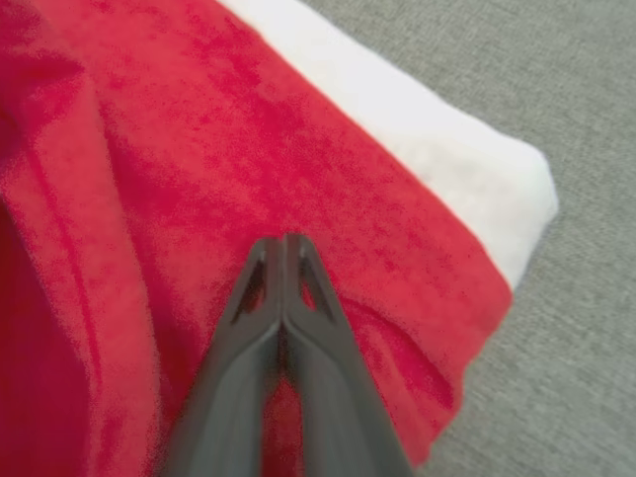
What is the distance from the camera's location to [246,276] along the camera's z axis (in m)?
0.092

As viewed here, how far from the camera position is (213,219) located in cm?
11.6

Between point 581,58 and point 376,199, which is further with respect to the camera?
point 581,58

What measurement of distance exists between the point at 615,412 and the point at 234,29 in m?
0.138

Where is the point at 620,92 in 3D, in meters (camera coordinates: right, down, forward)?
(0.097, -0.047, 0.164)

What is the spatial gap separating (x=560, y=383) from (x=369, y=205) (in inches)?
2.44

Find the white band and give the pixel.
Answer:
[381, 122]

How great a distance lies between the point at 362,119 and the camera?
0.135m

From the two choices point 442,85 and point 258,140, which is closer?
point 258,140

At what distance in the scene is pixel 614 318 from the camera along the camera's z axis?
0.133 meters

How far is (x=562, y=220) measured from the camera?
141mm

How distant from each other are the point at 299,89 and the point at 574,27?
10.7 cm

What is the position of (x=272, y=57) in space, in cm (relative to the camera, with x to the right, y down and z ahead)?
(-1.3, -5.0, 13.2)

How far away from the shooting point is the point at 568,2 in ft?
0.586

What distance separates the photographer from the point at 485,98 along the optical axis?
0.500ft

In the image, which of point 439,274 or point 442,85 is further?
point 442,85

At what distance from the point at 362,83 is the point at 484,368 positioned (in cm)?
8.2

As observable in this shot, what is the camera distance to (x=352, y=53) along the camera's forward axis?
0.474 ft
